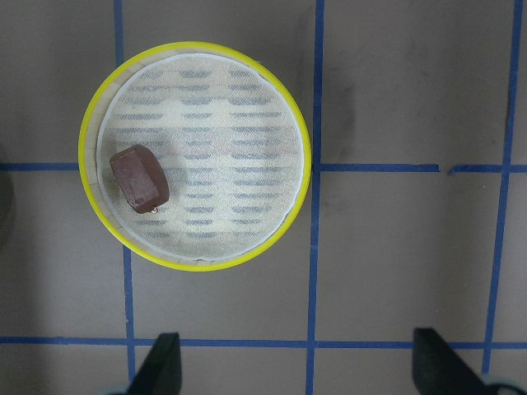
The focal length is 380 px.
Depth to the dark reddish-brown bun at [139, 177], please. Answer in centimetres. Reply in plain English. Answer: The dark reddish-brown bun at [139, 177] has a depth from the camera of 35.7 centimetres.
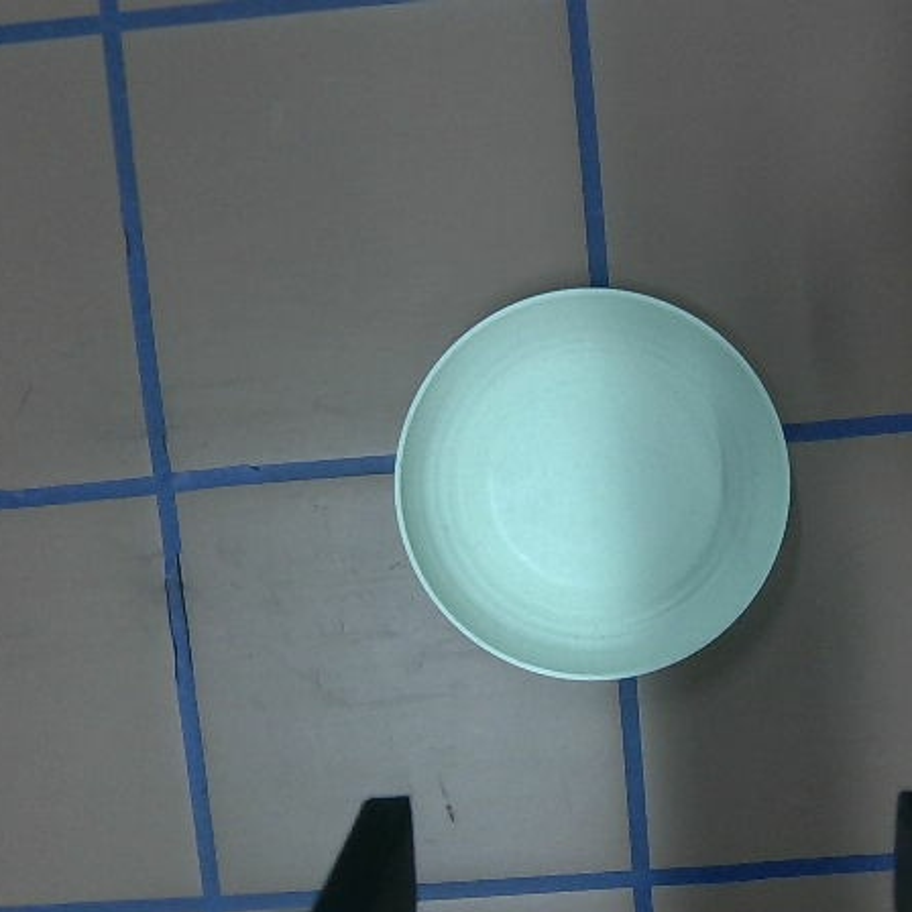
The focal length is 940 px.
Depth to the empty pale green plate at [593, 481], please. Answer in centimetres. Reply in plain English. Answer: The empty pale green plate at [593, 481] has a depth from the camera of 49.7 centimetres.
